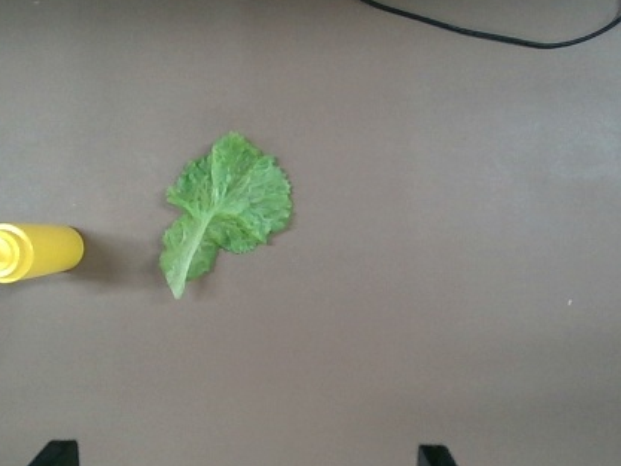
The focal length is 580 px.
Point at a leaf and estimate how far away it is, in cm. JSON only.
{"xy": [233, 192], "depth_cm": 58.7}
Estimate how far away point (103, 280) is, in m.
0.602
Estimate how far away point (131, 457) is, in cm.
60.6
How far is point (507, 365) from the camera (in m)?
0.616
